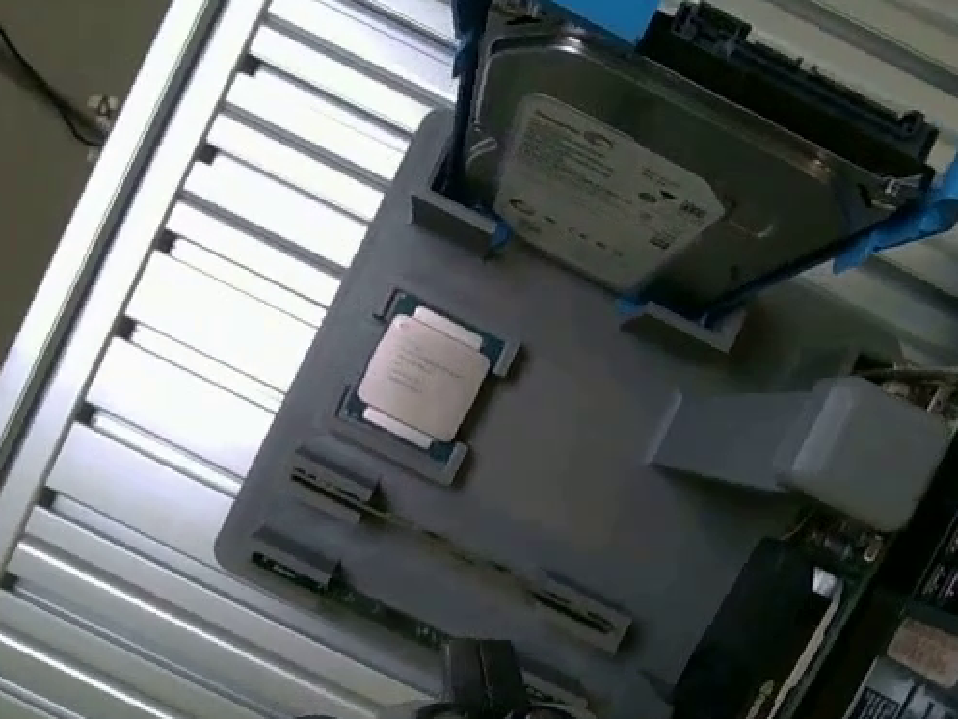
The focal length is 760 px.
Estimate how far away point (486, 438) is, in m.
0.307
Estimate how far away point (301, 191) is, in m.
0.314
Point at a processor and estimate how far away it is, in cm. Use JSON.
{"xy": [423, 374], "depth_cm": 29.3}
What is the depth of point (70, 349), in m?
0.318
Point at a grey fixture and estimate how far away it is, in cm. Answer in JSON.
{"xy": [612, 459], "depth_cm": 30.7}
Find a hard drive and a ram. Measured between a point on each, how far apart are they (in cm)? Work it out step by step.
Hard drive: pixel (650, 168), depth ≈ 19.2 cm
Ram: pixel (457, 550), depth ≈ 30.8 cm
Difference in the image plane ≈ 12.0 cm
Depth difference = 30.8 - 19.2 = 11.6 cm
Distance = √(difference in the image plane² + depth difference²) = √(12.0² + 11.6²) = 16.7 cm
